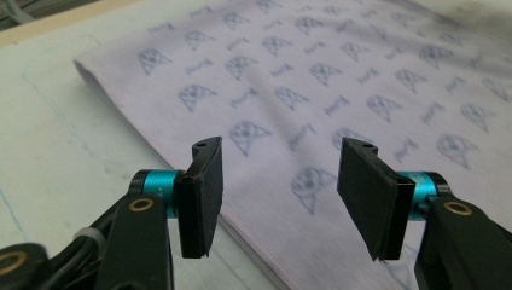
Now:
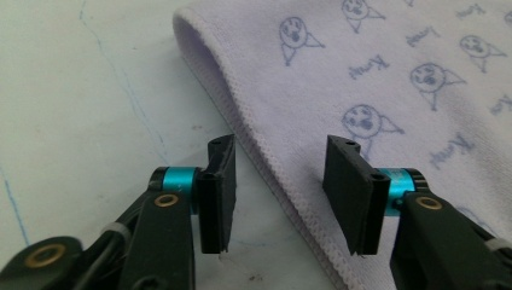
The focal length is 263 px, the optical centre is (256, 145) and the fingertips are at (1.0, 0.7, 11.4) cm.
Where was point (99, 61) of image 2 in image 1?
[35, 96]
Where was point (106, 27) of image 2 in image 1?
[39, 78]
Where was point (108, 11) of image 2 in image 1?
[40, 70]
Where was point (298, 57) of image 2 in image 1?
[155, 70]
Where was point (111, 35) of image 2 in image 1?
[43, 82]
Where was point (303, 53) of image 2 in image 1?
[159, 67]
